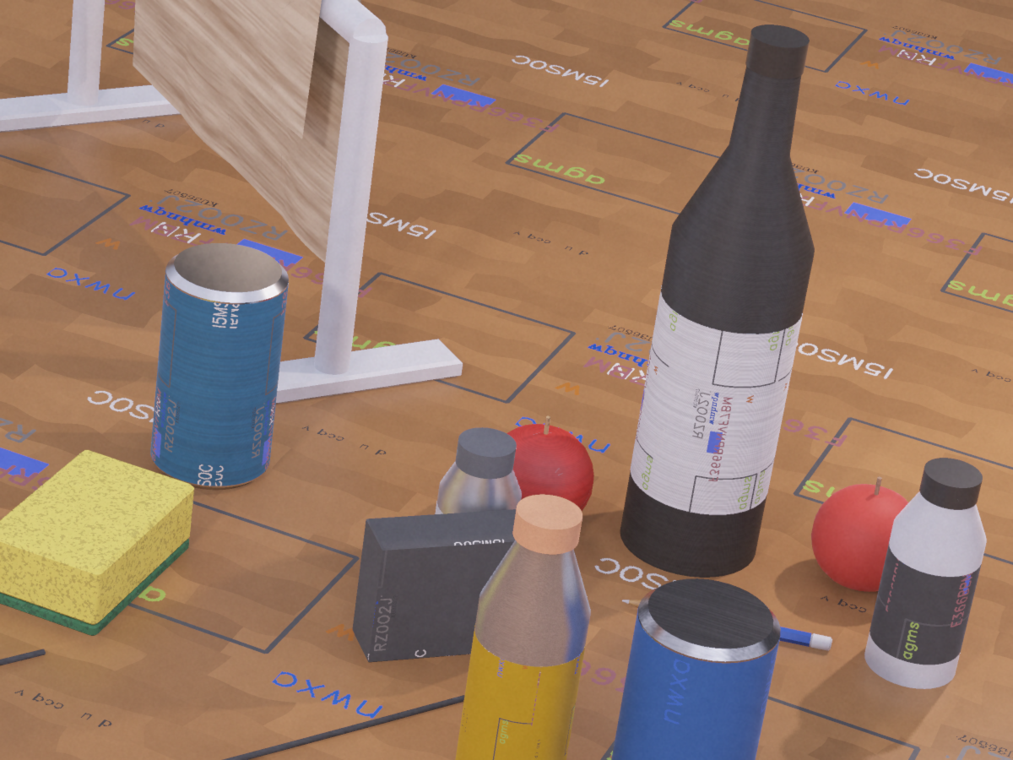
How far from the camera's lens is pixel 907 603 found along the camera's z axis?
1557 mm

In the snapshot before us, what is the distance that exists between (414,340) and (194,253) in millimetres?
240

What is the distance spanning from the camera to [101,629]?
1.527 metres

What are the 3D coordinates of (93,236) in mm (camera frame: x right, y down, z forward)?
(-260, -91, 1914)

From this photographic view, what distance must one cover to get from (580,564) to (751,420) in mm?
125

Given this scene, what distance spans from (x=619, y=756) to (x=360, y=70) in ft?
1.498

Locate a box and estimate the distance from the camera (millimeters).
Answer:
(426, 582), 1520 millimeters

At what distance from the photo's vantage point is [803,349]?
1902 mm

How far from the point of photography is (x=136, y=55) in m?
2.020

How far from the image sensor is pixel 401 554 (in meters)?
1.506

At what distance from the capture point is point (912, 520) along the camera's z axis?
1.548m

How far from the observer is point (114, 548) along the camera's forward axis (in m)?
1.524

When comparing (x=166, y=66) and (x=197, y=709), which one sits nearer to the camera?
(x=197, y=709)

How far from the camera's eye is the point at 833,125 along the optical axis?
222.5 cm

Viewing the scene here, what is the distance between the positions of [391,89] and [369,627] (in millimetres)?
730

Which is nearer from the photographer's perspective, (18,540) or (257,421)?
(18,540)

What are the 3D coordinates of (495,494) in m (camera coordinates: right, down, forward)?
(-0.005, 0.058, 1.551)

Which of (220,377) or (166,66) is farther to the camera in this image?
(166,66)
